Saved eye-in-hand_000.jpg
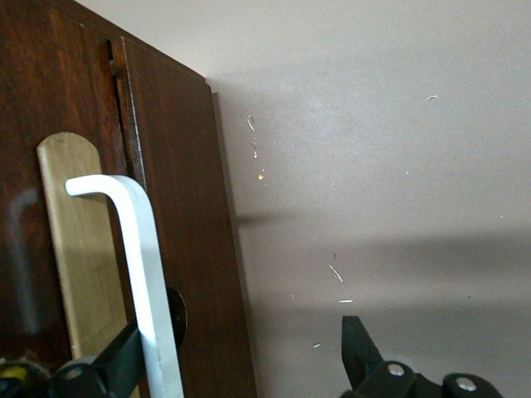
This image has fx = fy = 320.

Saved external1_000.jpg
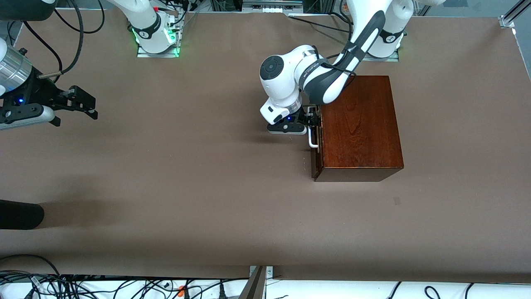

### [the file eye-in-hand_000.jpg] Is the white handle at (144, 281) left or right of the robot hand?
With respect to the fingers, the white handle at (144, 281) is located on the left.

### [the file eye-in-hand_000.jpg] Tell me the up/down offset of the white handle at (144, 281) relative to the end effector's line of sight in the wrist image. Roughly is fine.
In the end effector's frame, the white handle at (144, 281)'s up/down displacement from the approach line is 33 mm up.

